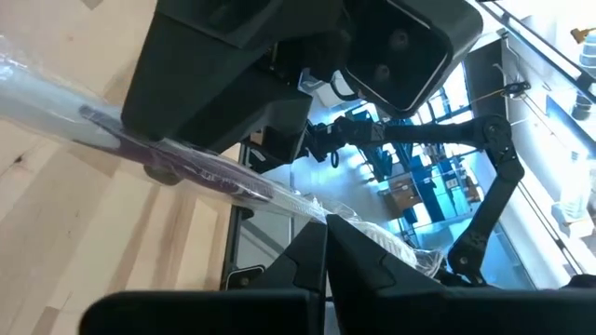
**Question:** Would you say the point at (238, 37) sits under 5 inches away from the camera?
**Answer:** Yes

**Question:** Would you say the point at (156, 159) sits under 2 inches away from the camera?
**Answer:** No

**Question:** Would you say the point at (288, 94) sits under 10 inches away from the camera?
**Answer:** Yes

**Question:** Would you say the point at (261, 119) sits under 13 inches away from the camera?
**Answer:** Yes

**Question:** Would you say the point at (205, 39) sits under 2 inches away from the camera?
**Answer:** No

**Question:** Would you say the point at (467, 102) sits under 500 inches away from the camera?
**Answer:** Yes

